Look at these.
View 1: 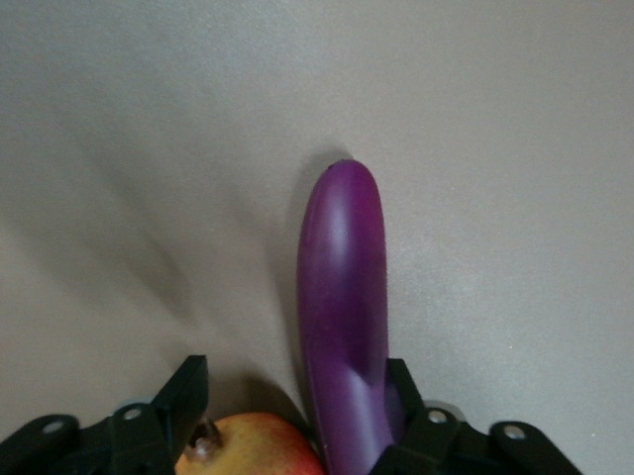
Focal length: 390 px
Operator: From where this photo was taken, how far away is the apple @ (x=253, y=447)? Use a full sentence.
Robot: From the lens, the apple @ (x=253, y=447) is about 16 centimetres away.
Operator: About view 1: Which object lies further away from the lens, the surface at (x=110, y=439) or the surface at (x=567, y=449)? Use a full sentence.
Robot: Of the surface at (x=110, y=439) and the surface at (x=567, y=449), the one sitting further away is the surface at (x=567, y=449).
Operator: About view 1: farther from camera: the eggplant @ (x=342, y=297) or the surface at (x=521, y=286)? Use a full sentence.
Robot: In terms of distance to the camera, between the eggplant @ (x=342, y=297) and the surface at (x=521, y=286) the larger belongs to the surface at (x=521, y=286).
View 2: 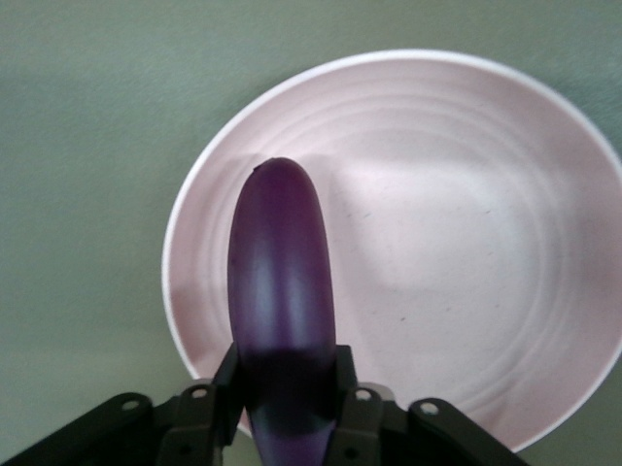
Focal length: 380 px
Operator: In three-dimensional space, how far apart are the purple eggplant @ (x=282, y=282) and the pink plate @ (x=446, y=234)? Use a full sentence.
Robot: The straight-line distance between the purple eggplant @ (x=282, y=282) and the pink plate @ (x=446, y=234) is 9 centimetres.
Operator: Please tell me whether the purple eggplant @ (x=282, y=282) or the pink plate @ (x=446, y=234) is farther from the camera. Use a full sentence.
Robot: Between the purple eggplant @ (x=282, y=282) and the pink plate @ (x=446, y=234), the one lying at greater depth is the pink plate.
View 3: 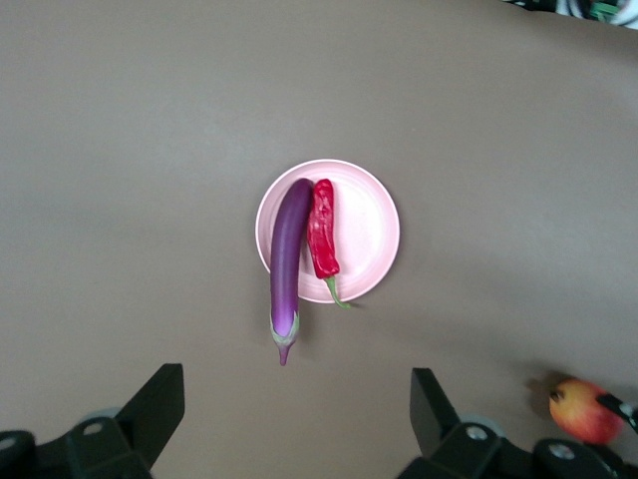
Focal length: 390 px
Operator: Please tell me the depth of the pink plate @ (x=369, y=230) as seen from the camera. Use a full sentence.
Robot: The pink plate @ (x=369, y=230) is at a depth of 55 centimetres.
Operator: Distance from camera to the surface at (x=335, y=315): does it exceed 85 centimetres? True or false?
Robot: False
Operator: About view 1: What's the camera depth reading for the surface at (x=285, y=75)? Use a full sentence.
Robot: From where the picture was taken, the surface at (x=285, y=75) is about 17 centimetres away.
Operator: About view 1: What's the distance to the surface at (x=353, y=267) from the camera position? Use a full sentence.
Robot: The surface at (x=353, y=267) has a depth from the camera of 14 centimetres.
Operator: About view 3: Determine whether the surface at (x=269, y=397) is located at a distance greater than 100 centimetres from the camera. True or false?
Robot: False
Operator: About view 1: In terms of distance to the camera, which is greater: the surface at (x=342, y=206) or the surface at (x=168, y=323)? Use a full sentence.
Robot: Of the pair the surface at (x=342, y=206) and the surface at (x=168, y=323), the one farther out is the surface at (x=168, y=323).
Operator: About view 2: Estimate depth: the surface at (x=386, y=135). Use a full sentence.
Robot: The image puts the surface at (x=386, y=135) at a depth of 16 centimetres.
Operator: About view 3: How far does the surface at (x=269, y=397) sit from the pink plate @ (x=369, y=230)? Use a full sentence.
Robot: A string stretched from the pink plate @ (x=369, y=230) to the surface at (x=269, y=397) would measure 30 centimetres.
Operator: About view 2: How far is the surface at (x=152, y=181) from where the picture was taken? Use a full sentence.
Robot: Measured from the camera, the surface at (x=152, y=181) is 18 centimetres away.
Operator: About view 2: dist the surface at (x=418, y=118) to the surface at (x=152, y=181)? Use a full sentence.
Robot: The 3D distance between the surface at (x=418, y=118) and the surface at (x=152, y=181) comes to 12 centimetres.
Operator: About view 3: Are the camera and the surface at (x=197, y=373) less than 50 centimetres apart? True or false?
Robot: False
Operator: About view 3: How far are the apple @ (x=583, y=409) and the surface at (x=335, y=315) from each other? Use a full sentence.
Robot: Going straight from the apple @ (x=583, y=409) to the surface at (x=335, y=315) covers 34 centimetres.
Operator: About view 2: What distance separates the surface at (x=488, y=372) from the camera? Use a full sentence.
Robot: The surface at (x=488, y=372) lies at roughly 19 centimetres from the camera.
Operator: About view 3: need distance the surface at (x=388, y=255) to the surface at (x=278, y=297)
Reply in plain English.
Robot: Straight-line distance, the surface at (x=388, y=255) to the surface at (x=278, y=297): 16 centimetres.
